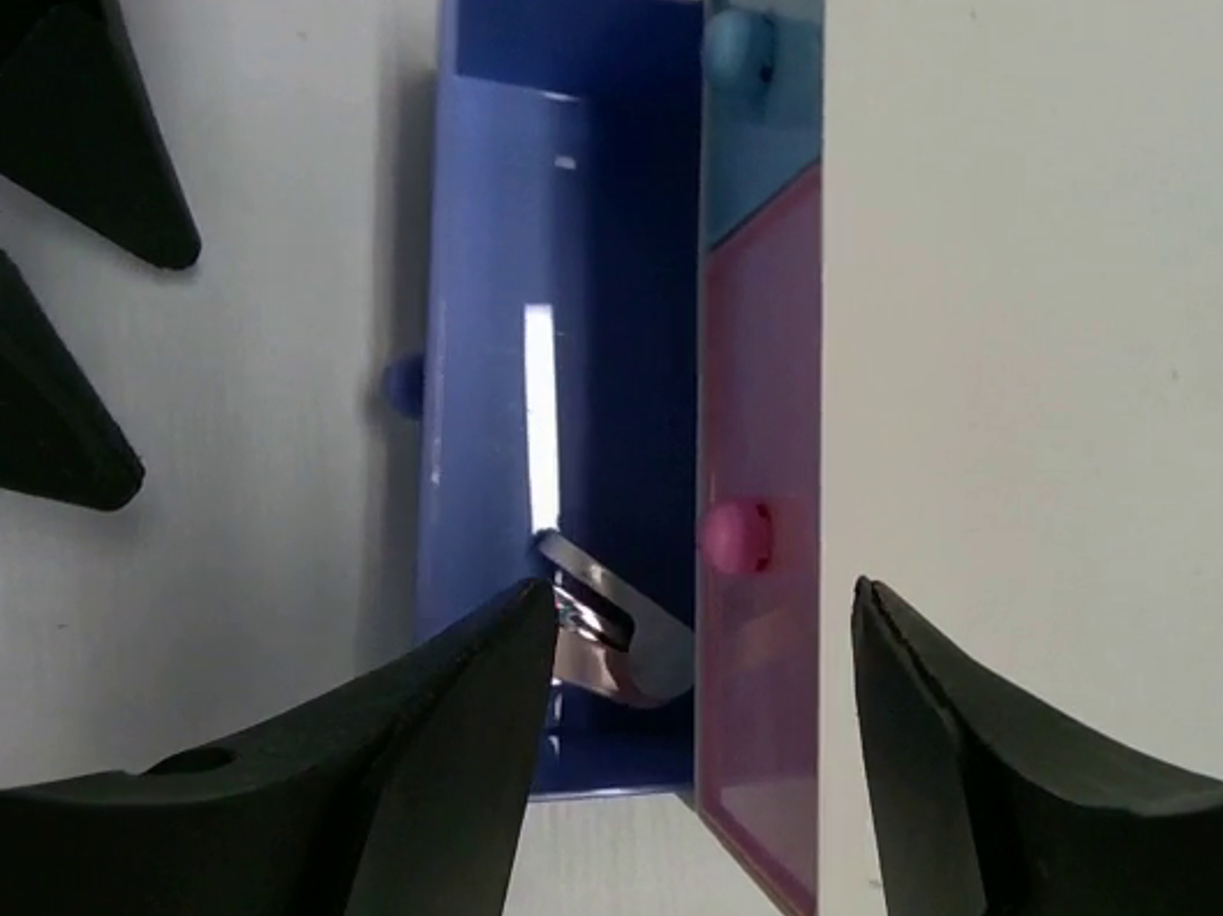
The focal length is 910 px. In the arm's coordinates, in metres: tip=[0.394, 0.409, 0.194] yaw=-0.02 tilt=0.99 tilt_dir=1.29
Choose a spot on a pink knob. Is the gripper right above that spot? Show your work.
Pink knob: pixel (736, 537)
Where the gripper would land: (677, 595)
Gap right in the picture ≈ 0.024 m
Gap up in the picture ≈ 0.011 m
Picture right, in the arm's axes = (cos(yaw), sin(yaw)) = (cos(-0.02), sin(-0.02)) = (1.000, -0.020)
Picture up, in the arm's axes = (-sin(yaw), cos(yaw)) = (0.020, 1.000)
Move = gap right × picture right + gap up × picture up = 0.024 × (1.000, -0.020) + 0.011 × (0.020, 1.000) = (0.024, 0.011) m
Target = tip + move = (0.394, 0.409) + (0.024, 0.011) = (0.418, 0.420) m
Distance to move = √(0.024² + 0.011²) = 0.026 m
Lined up (within 0.02 m)? 0.026 ≥ 0.02, so no
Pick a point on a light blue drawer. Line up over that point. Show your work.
Light blue drawer: pixel (766, 126)
Where the gripper would land: (677, 595)
Gap right in the picture ≈ 0.027 m
Gap up in the picture ≈ 0.103 m
Picture right, in the arm's axes = (cos(yaw), sin(yaw)) = (cos(-0.02), sin(-0.02)) = (1.000, -0.020)
Picture up, in the arm's axes = (-sin(yaw), cos(yaw)) = (0.020, 1.000)
Move = gap right × picture right + gap up × picture up = 0.027 × (1.000, -0.020) + 0.103 × (0.020, 1.000) = (0.029, 0.102) m
Target = tip + move = (0.394, 0.409) + (0.029, 0.102) = (0.423, 0.511) m
Distance to move = √(0.029² + 0.102²) = 0.106 m
Lined up to begin with (within 0.02 m)? 0.106 ≥ 0.02, so no
